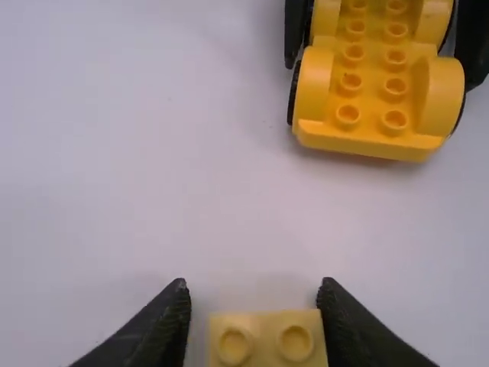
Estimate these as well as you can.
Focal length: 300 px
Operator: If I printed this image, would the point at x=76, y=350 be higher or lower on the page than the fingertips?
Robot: lower
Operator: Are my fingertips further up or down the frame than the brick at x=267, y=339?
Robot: up
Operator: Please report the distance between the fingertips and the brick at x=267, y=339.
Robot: 17 mm
